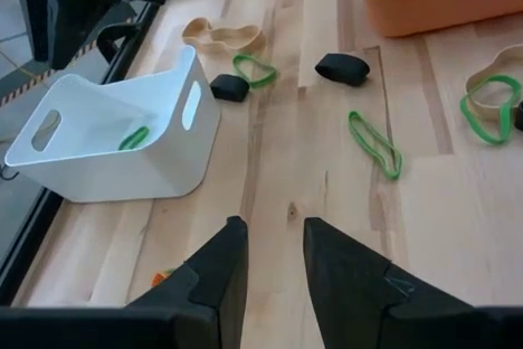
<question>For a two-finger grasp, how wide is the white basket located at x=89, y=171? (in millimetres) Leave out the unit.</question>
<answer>217</answer>
